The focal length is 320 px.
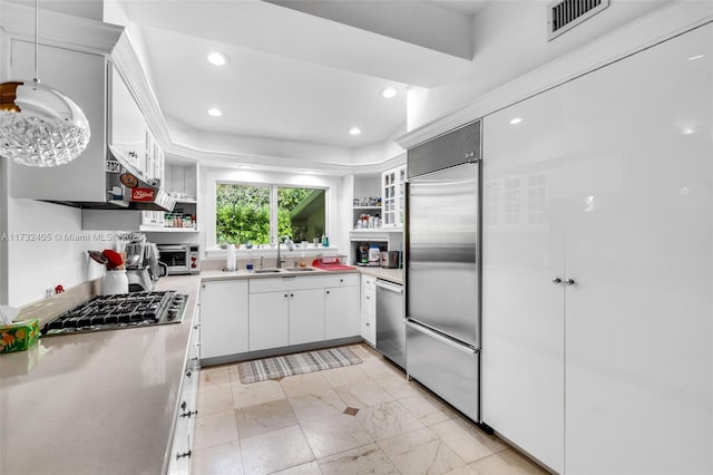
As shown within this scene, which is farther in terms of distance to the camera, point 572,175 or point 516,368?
point 516,368

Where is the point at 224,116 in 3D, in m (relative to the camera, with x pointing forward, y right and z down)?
(3.23, -1.34, -1.23)

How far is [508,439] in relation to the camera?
1.88 m

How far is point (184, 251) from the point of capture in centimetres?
345

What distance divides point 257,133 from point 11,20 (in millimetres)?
2571

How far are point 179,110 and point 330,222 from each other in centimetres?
220

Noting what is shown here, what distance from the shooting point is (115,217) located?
2.04m

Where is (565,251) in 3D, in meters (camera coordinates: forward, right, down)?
(1.54, 1.01, 0.07)

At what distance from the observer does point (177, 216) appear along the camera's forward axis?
353 cm

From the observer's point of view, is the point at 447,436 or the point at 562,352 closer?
the point at 562,352

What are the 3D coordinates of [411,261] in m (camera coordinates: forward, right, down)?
(2.72, 0.47, 0.20)

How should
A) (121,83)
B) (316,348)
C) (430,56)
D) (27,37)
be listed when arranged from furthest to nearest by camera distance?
(316,348), (430,56), (121,83), (27,37)

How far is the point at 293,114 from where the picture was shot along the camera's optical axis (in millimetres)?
3213

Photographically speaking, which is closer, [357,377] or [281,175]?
[357,377]

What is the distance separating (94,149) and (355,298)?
9.38 ft

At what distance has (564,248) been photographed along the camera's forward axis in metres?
1.55

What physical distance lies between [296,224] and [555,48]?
3464 millimetres

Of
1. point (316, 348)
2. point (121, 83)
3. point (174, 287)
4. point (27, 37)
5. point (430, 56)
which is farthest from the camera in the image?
point (316, 348)

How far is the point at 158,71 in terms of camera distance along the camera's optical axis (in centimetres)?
239

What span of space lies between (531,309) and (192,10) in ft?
7.43

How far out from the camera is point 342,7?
1634 millimetres

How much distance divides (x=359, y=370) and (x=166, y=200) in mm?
2212

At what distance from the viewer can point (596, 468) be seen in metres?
1.44
